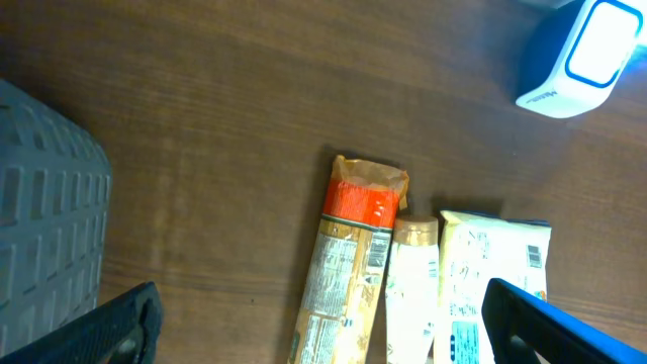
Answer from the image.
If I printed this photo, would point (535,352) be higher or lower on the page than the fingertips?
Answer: Lower.
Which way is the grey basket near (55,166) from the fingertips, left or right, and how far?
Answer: Left by 15.5 centimeters.
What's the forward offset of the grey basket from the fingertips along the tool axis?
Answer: 10.1 centimeters.
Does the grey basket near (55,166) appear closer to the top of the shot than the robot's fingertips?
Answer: Yes.
